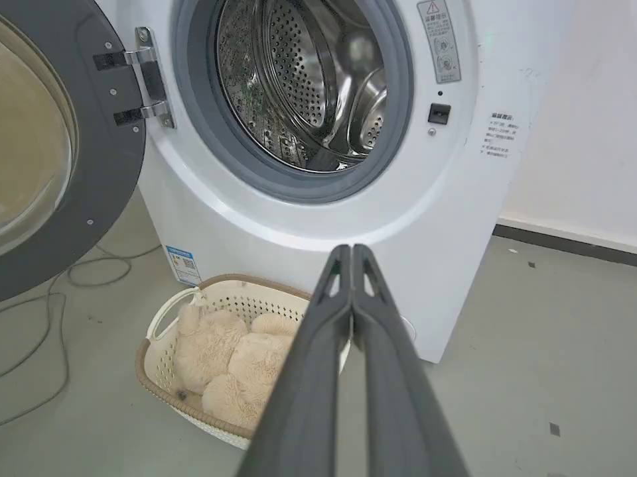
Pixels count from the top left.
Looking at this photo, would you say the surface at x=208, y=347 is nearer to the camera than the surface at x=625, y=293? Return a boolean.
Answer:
True
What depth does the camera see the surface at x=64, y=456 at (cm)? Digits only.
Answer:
52.9
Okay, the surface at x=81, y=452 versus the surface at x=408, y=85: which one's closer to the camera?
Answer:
surface at x=408, y=85
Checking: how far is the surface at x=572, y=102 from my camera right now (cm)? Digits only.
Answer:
68.6
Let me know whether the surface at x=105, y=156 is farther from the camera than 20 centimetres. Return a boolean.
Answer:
True
